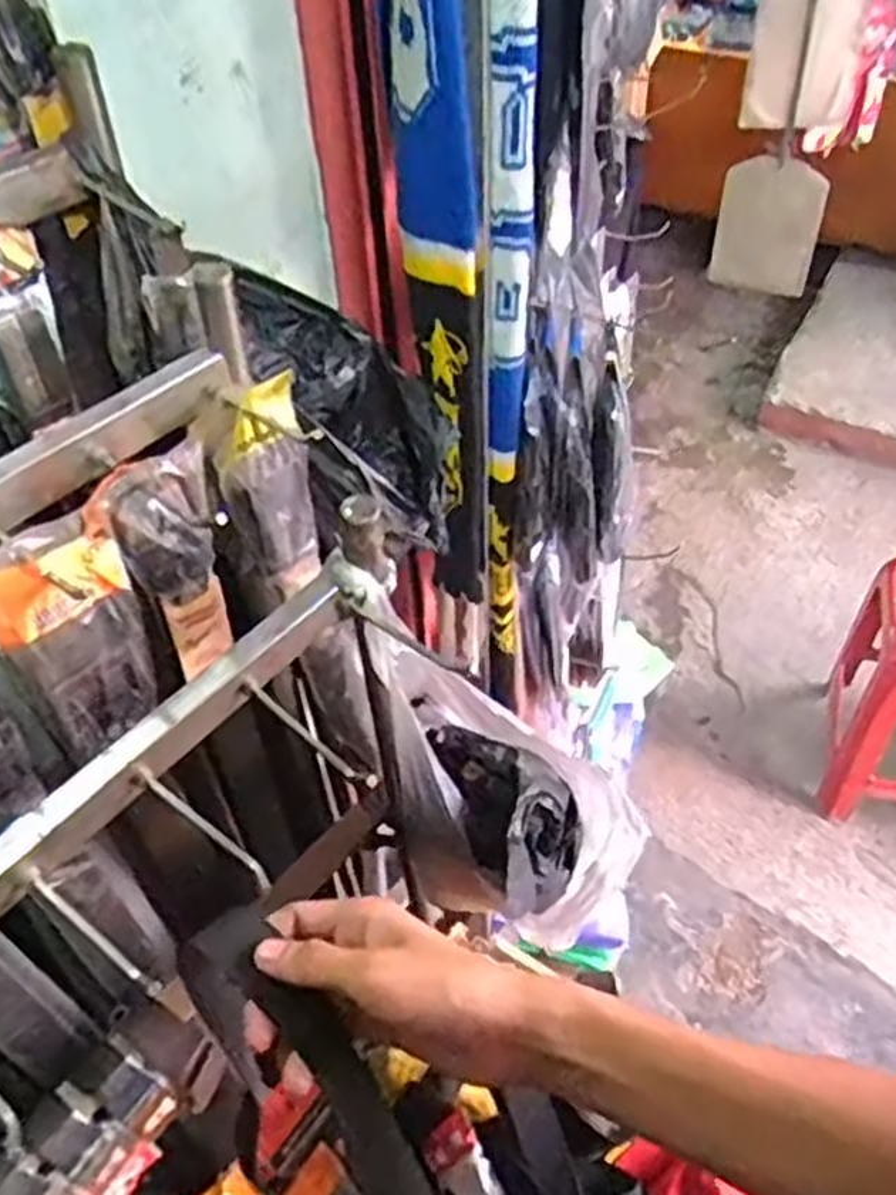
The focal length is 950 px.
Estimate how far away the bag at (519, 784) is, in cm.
68.4
